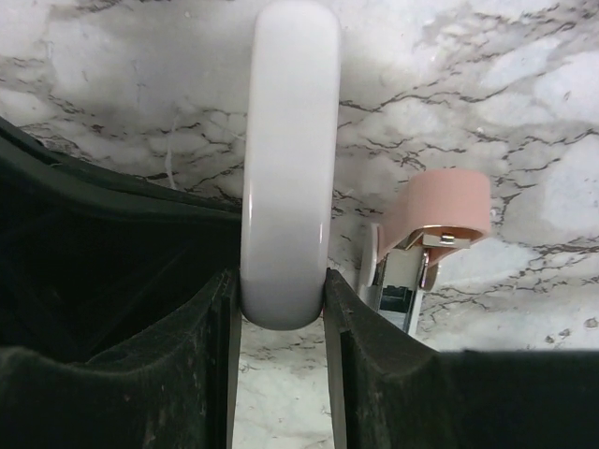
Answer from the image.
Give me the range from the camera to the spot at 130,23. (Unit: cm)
That's 15.8 centimeters.
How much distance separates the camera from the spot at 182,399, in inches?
Its depth is about 2.9 inches.
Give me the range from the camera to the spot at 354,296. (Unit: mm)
Somewhere near 113 millimeters.
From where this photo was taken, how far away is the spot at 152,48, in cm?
Its depth is about 16.0 centimeters.
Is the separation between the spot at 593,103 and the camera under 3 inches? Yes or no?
no
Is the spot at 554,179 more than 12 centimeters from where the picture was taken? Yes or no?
yes
